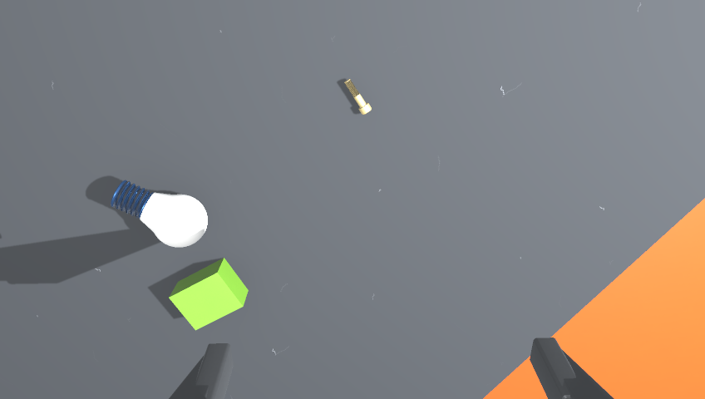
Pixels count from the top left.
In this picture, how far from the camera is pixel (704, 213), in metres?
Approximately 1.264 metres
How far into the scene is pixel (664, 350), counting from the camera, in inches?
Approximately 56.2 inches
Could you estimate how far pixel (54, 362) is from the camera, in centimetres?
Approximately 33.0 centimetres
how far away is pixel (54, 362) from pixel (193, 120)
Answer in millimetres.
Approximately 199 millimetres
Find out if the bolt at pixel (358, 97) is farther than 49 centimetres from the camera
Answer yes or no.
No
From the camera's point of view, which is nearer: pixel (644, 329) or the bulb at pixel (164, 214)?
The bulb at pixel (164, 214)
